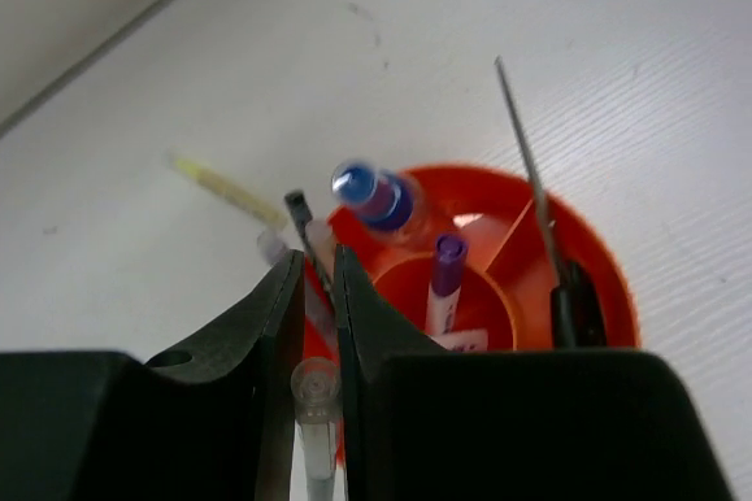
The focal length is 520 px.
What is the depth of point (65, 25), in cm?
44.7
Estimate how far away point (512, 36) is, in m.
0.33
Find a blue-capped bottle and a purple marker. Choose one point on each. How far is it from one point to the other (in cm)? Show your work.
Blue-capped bottle: pixel (386, 201), depth ≈ 19.7 cm
Purple marker: pixel (450, 248), depth ≈ 18.1 cm
Gap across the image ≈ 2.7 cm
Depth gap = 19.7 - 18.1 = 1.6 cm
Distance = √(gap across the image² + depth gap²) = √(2.7² + 1.6²) = 3.1 cm
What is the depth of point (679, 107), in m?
0.28
